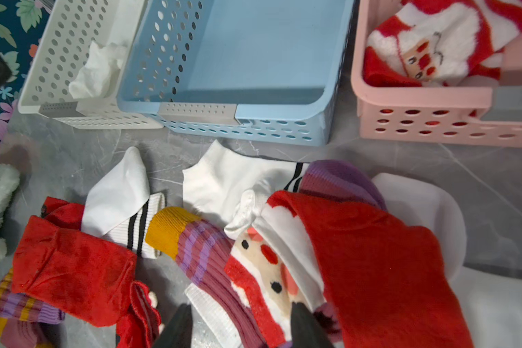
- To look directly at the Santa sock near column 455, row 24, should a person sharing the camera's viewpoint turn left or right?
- right
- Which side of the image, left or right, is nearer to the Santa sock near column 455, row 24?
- right
